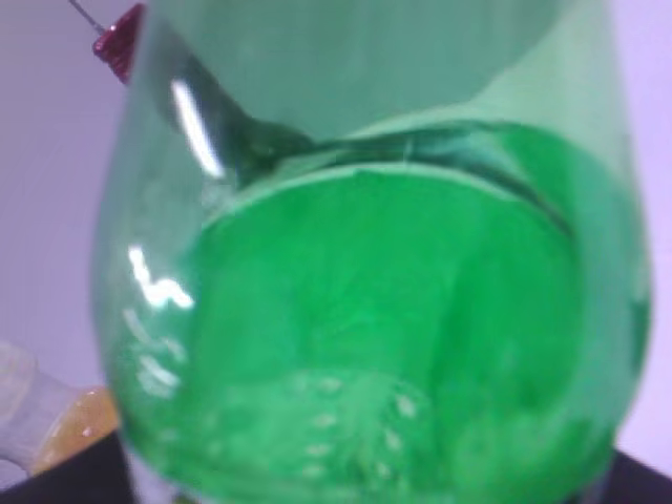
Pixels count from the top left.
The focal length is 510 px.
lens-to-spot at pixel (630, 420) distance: 0.223 m
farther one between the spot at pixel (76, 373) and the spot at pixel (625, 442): the spot at pixel (76, 373)
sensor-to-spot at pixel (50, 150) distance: 0.381 m
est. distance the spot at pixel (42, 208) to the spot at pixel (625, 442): 0.401 m
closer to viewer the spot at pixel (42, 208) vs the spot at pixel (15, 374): the spot at pixel (15, 374)
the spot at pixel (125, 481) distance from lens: 0.065 m
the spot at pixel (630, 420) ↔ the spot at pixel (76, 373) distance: 0.395 m
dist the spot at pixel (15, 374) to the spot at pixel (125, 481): 0.196 m
